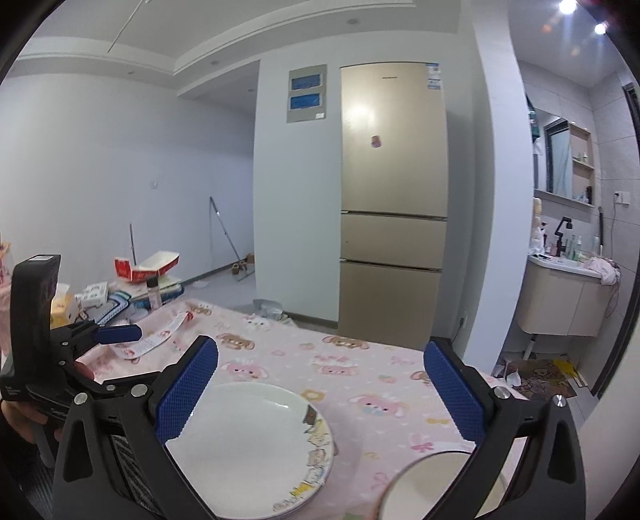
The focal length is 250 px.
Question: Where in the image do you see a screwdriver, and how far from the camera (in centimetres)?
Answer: can't see any screwdriver

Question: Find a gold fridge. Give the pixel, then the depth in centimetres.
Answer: 392,208, 111 cm

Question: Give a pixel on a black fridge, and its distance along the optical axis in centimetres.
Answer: not in frame

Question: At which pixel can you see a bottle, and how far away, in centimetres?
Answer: 153,291, 57 cm

